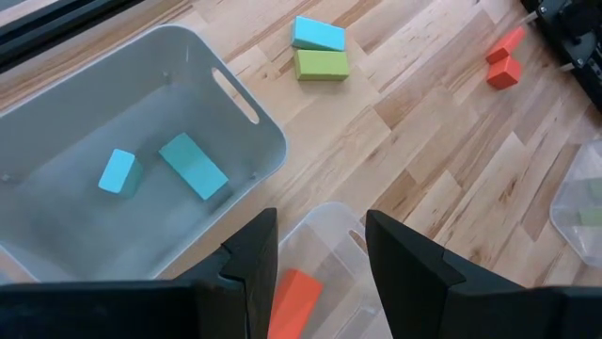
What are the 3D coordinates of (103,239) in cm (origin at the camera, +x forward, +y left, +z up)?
(25.7, 17.0, -5.8)

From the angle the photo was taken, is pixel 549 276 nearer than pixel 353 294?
No

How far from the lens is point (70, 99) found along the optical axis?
214mm

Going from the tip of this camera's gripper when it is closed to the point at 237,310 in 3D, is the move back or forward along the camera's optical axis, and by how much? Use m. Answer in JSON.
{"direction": "back", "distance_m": 0.051}

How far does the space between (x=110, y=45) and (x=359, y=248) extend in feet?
1.065

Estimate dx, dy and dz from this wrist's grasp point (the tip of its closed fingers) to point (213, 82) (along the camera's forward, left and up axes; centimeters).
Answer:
(15.3, 8.8, 9.7)

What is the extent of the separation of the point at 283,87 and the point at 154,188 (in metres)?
0.171

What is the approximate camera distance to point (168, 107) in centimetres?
29.1

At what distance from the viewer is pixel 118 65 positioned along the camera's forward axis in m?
0.223

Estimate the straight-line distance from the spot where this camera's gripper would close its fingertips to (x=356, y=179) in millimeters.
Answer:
249

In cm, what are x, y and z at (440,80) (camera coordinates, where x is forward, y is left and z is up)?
(42.4, -19.3, 12.8)

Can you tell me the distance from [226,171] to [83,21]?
188 mm

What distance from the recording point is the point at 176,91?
0.295 meters

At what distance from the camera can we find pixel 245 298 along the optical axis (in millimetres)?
63

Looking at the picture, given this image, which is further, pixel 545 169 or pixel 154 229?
pixel 545 169

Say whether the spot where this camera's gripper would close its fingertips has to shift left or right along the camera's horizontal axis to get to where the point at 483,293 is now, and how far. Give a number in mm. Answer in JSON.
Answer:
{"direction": "right", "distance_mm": 20}

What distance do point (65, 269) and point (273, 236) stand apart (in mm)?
242

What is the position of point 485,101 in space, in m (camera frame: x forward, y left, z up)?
(0.448, -0.271, 0.105)

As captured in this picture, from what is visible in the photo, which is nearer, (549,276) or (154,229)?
(154,229)

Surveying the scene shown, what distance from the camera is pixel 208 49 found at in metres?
0.235

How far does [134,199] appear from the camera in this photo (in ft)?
0.887

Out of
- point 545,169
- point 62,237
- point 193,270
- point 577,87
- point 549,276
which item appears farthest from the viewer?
point 577,87

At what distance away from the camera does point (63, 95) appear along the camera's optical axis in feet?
0.679

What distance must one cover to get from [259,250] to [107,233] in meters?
0.245

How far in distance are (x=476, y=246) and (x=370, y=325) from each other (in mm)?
183

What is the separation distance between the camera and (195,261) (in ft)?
0.925

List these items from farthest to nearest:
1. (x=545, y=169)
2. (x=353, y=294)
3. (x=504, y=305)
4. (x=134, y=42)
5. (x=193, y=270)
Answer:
(x=545, y=169) > (x=353, y=294) > (x=134, y=42) > (x=193, y=270) > (x=504, y=305)
